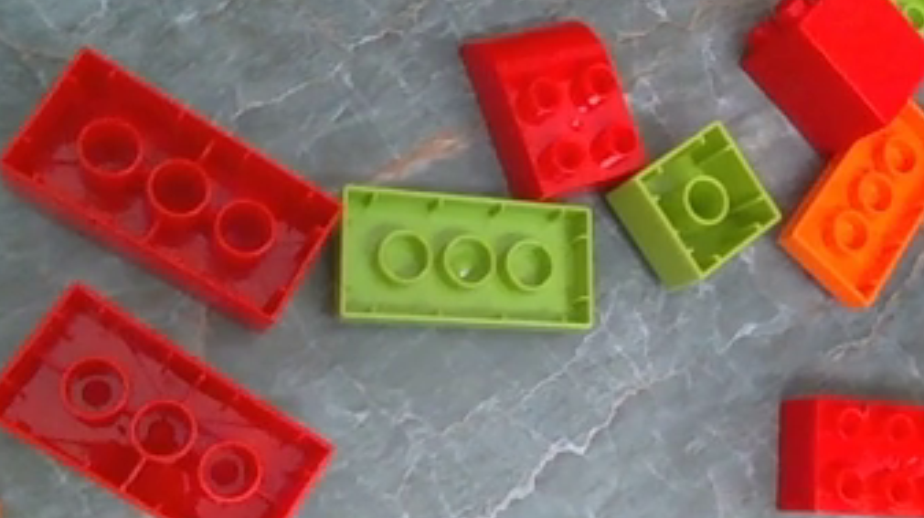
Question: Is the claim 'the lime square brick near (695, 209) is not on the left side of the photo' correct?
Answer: Yes.

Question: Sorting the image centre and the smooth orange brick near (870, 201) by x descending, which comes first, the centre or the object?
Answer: The object.

